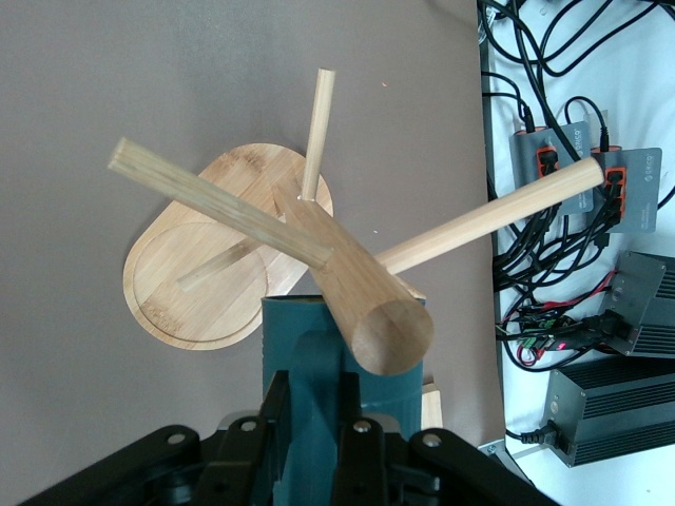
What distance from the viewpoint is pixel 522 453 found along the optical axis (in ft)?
1.902

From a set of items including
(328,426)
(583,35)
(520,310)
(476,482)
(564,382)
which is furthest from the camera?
(564,382)

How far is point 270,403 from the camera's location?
13.5cm

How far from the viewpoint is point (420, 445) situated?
4.25 inches

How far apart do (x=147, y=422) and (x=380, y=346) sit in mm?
400

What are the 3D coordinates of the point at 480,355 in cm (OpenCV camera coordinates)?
(16.9, 11.9, 49.5)

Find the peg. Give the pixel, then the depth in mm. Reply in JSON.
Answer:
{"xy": [348, 269], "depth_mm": 135}

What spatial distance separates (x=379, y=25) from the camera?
14.16 inches

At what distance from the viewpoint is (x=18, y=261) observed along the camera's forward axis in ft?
1.138

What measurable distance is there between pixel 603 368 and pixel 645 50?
0.378 m

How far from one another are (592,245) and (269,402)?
483mm

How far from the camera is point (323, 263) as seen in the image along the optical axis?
0.151 meters

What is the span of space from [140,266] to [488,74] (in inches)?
14.82

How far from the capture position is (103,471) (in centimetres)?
9.6

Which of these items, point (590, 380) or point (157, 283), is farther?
point (590, 380)

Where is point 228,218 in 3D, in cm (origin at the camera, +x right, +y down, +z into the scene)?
(-3.5, -1.2, 12.8)

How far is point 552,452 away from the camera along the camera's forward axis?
594 mm

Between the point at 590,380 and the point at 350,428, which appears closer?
the point at 350,428
